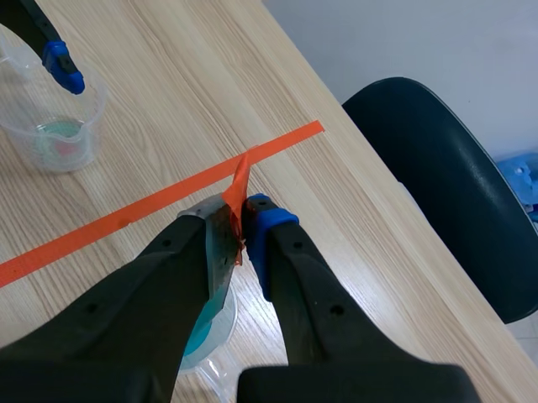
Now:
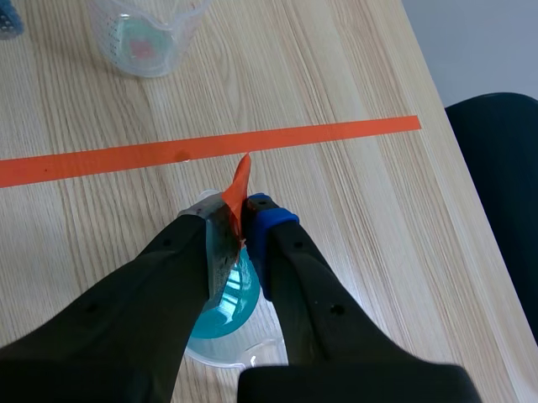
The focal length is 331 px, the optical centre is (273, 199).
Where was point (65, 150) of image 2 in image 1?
[25, 250]
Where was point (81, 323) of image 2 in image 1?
on the gripper
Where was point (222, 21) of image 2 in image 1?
[127, 99]
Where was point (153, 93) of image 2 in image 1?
[85, 180]
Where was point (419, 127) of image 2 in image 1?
[322, 129]
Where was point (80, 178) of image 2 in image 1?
[44, 268]
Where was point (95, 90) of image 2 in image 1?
[36, 193]
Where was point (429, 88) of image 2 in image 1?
[323, 93]
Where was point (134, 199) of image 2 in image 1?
[94, 269]
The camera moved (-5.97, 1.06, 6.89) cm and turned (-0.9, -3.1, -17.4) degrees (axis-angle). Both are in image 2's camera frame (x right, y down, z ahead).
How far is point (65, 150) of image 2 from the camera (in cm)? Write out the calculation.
In image 1: (25, 250)
Lens distortion: small
Without the rotation = (25, 250) rotated by (0.9, 3.1, 17.4) degrees = (49, 172)
Parallax in y = 172 - 150 = 22 px
Pixels from centre = 172 - 199 = -27 px
Depth = (focal length · move down - pixels from centre · move ahead) / parallax = (331 · 1.06 - (-27) · 6.89) / 22 = (350.86 - (-186.03)) / 22 = 536.89 / 22 = 24.4 cm
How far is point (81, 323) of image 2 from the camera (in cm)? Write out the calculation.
In image 1: it moves with the camera, so can't triangulate
Depth ≈ 5.9 cm
